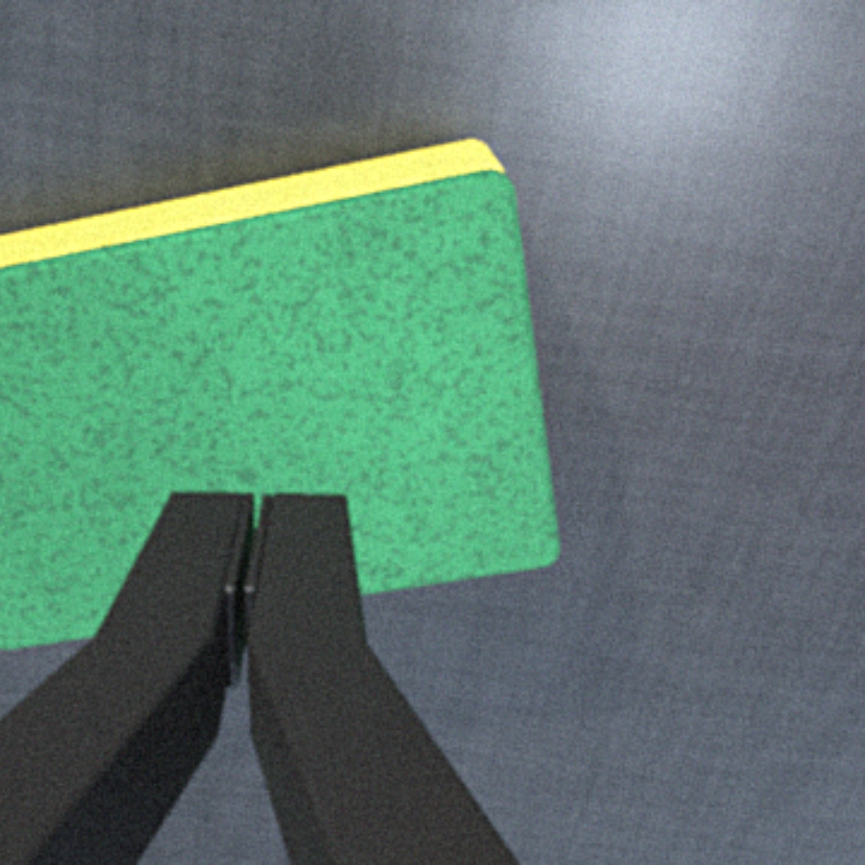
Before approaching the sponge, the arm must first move 1.0 cm left and 0.2 cm up.
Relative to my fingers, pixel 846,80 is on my right.
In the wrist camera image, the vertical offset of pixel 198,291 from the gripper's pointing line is 1.7 cm up.
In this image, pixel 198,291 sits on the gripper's left.
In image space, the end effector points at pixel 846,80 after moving up.
